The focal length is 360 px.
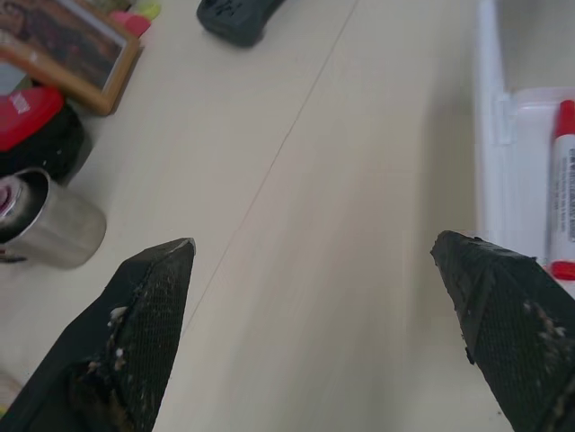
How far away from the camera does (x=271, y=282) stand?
0.276m

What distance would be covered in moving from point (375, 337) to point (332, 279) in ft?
0.165

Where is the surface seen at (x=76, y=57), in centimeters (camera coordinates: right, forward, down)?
(-25.6, 42.5, -19.5)

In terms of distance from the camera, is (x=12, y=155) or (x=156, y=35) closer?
(x=12, y=155)

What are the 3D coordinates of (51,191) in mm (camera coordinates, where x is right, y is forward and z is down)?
(-207, 308, -24)

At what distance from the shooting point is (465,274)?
85 millimetres

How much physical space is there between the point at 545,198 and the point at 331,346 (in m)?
0.173

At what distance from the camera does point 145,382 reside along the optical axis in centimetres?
6.8

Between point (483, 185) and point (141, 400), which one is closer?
point (141, 400)

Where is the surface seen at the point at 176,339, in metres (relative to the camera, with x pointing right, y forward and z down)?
(-0.027, 0.086, 0.030)

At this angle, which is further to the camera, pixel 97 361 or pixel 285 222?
pixel 285 222

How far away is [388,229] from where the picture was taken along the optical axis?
0.852ft

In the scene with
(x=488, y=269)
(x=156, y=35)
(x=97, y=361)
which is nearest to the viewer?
(x=97, y=361)

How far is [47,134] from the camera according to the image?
0.370m

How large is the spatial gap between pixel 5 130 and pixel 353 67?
343mm

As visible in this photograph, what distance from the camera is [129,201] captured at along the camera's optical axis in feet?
1.216

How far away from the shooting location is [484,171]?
0.147 m

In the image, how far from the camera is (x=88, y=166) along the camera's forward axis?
0.419 m

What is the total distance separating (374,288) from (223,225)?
0.143 metres

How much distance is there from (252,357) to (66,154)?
12.43 inches

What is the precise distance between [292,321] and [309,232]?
2.80 inches

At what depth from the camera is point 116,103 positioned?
1.515 feet

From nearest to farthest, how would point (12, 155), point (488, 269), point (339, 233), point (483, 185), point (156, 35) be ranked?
point (488, 269) → point (483, 185) → point (339, 233) → point (12, 155) → point (156, 35)
